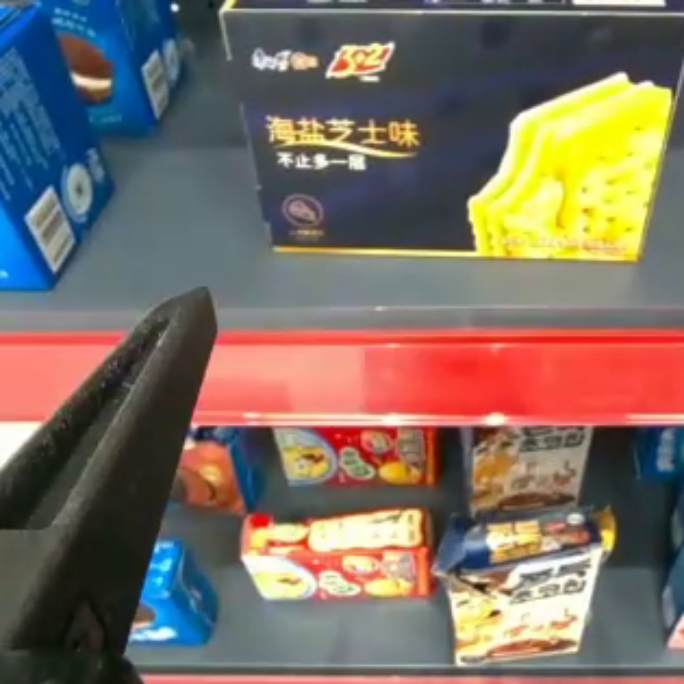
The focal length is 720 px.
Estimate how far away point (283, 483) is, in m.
0.721
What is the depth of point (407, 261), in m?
0.324
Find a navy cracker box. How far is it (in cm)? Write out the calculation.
Position in the image: (459, 120)
Edges: (241, 107), (671, 120)
Size in the image = √((671 - 241)² + (120 - 107)²) = 430 px
Real size ≈ 16.3 cm
Distance = focal length · real size / size in the image = 720 · 16.3 / 430 = 27.3 cm
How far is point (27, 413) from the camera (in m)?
0.319
